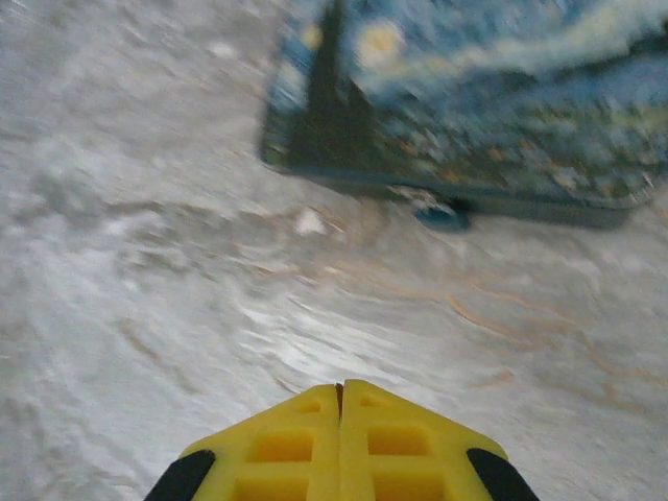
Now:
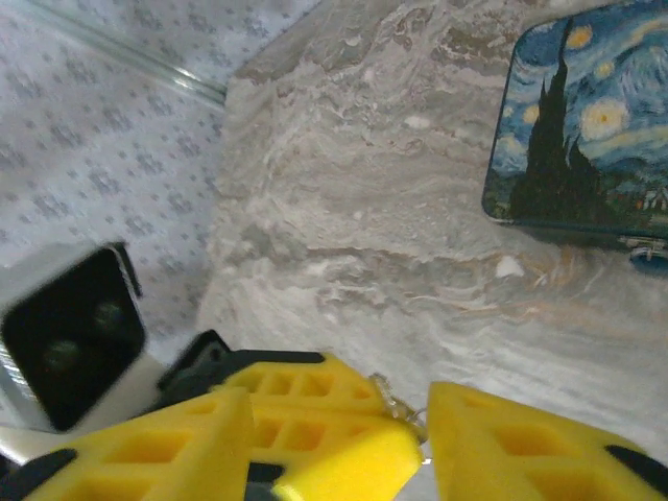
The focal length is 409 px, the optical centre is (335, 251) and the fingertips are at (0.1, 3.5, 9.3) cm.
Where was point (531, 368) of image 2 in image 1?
[328, 334]
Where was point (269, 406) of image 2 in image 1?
out of view
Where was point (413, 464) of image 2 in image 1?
out of view
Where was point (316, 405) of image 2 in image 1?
out of view
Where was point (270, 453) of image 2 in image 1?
out of view
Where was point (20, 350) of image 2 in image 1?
out of view
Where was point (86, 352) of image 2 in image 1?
out of view
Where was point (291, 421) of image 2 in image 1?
out of view
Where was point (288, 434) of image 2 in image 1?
out of view
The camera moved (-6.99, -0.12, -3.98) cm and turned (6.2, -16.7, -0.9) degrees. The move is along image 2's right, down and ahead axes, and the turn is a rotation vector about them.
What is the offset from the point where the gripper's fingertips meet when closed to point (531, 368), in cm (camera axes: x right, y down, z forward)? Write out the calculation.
Same point in image 1: (328, 334)
Lens distortion: small
Corrected for the turn = (328, 334) rotated by (-6.2, 16.7, 0.9) degrees = (450, 387)
Disparity in x = 450 - 531 = -81 px
Pixels from centre = 450 - 335 = 115 px
Depth = (focal length × move right - pixels from centre × move ahead) / disparity = (409 × (-6.99) - 115 × (-3.98)) / (-81) = (-2858.91 - (-457.7)) / (-81) = -2401.21 / (-81) = 29.6 cm
Right of the camera ≈ 14.4 cm
Down from the camera ≈ 8.6 cm
Offset = (right, down, depth) - fingertips = (14.4, 8.6, 29.6) - (0.1, 3.5, 9.3) = (14.3, 5.1, 20.3) cm
Between the fingers? no
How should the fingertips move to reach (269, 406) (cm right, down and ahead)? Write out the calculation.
Same point in image 1: out of view, so can't triangulate
Estimated depth ≈ 12.4 cm
Right of the camera = (x - centre x) × depth / focal length = (269 - 335) × 12.4 / 409 = -2.0 cm
Down from the camera = (y - centre y) × depth / focal length = (406 - 251) × 12.4 / 409 = 4.7 cm
Offset = (right, down, depth) - fingertips = (-2.0, 4.7, 12.4) - (0.1, 3.5, 9.3) = (-2.1, 1.2, 3.1) cm
Between the fingers? no
